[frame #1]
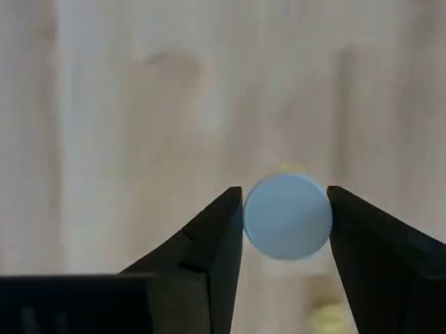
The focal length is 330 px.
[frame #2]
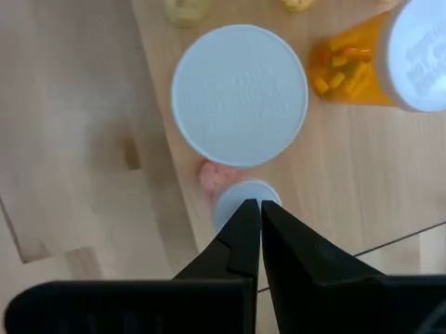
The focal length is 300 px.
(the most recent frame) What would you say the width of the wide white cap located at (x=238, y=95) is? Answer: 4.4 cm
